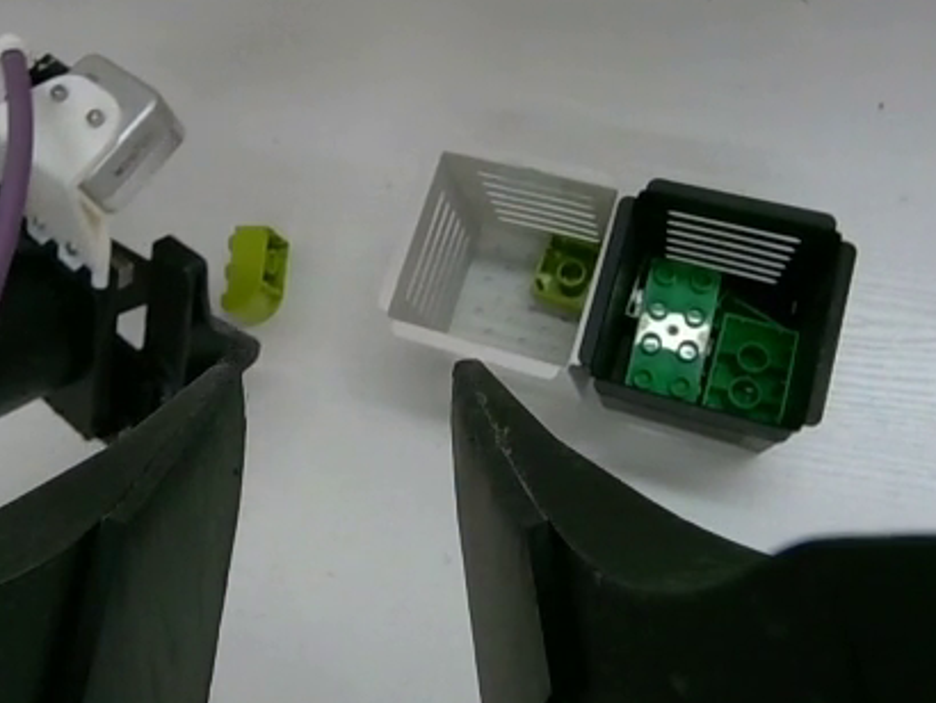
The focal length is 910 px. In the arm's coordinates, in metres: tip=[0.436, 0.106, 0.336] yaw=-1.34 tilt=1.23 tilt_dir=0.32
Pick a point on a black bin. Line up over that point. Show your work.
Black bin: at (722, 291)
Where the gripper would land: (546, 514)
Offset right in the image ≈ 0.089 m
Offset up in the image ≈ 0.092 m
Image right, in the arm's axes = (cos(yaw), sin(yaw)) = (cos(-1.34), sin(-1.34)) = (0.229, -0.973)
Image up, in the arm's axes = (-sin(yaw), cos(yaw)) = (0.973, 0.229)
Move = offset right × image right + offset up × image up = 0.089 × (0.229, -0.973) + 0.092 × (0.973, 0.229) = (0.110, -0.066) m
New position = tip + move = (0.436, 0.106) + (0.110, -0.066) = (0.546, 0.040) m
Distance to move = √(0.110² + (-0.066)²) = 0.128 m
Already lined up (within 0.02 m)? 0.128 ≥ 0.02, so no
